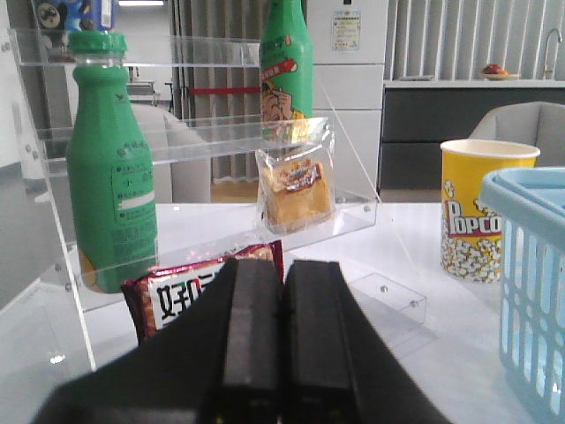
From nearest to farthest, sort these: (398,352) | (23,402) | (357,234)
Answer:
(23,402)
(398,352)
(357,234)

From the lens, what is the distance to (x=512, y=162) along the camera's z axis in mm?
526

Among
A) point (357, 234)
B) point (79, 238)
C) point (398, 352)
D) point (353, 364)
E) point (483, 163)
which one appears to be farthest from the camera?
point (357, 234)

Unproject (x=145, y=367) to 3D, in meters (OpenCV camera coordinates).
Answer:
(-0.022, 0.028, 0.068)

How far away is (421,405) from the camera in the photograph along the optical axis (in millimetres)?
67

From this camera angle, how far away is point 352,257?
0.672m

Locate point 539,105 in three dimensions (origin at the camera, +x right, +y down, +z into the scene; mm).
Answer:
(947, -321, 1613)

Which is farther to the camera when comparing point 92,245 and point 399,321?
point 399,321

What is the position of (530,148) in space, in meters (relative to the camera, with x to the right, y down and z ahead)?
(0.320, -0.057, 0.567)

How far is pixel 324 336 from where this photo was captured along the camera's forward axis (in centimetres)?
8.2

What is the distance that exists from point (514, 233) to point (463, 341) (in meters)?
0.157

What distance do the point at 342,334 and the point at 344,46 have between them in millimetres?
3340

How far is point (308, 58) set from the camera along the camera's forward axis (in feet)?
1.671

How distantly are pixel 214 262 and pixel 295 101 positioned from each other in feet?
0.772

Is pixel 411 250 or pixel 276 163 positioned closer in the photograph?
pixel 276 163

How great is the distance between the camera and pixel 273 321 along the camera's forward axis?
8.9 cm

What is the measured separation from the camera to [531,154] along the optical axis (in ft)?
1.742

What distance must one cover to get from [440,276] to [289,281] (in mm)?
557

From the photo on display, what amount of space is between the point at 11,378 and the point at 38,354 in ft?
0.120

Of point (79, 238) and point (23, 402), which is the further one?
point (23, 402)

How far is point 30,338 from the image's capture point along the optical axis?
1.541ft

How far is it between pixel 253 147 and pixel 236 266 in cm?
36.3

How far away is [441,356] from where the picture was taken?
438mm
